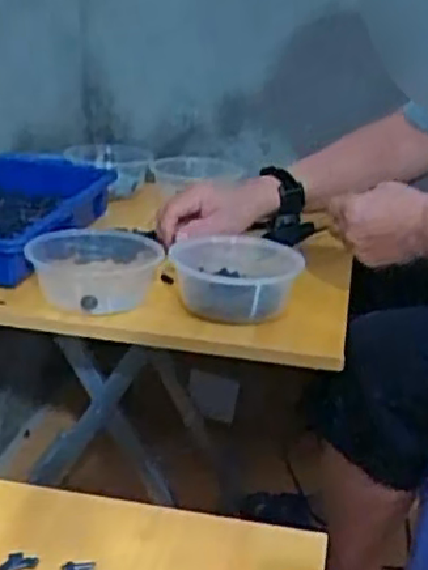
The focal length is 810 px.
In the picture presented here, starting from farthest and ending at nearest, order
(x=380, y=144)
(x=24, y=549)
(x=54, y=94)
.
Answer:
(x=54, y=94)
(x=380, y=144)
(x=24, y=549)

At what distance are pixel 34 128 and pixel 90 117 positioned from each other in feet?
0.368

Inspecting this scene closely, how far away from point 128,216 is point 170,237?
148 millimetres

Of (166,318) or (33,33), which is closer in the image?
(166,318)

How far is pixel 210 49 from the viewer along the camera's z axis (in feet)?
4.485

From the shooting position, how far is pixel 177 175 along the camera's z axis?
1162mm

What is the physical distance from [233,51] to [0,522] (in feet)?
3.381

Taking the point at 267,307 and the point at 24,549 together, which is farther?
the point at 267,307

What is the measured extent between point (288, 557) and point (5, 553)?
175mm

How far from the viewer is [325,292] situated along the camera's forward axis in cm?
89.6

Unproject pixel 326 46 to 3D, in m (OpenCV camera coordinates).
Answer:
(0.184, -0.385, 1.375)

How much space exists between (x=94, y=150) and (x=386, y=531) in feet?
2.134

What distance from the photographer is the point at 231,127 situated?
1.468 meters

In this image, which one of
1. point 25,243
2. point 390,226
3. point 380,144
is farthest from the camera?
point 380,144

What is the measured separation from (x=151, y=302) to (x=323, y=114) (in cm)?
77.5

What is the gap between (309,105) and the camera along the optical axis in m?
1.471

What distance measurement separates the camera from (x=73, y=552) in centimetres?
48.6

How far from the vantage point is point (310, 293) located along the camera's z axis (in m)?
0.889

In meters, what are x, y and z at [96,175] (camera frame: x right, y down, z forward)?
(-0.151, -0.138, 1.070)

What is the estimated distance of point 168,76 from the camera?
142.6 centimetres

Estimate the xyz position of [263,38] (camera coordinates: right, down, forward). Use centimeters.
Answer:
(8.0, -39.1, 135.3)

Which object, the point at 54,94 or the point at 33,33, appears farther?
the point at 54,94

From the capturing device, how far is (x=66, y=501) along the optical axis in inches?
20.86
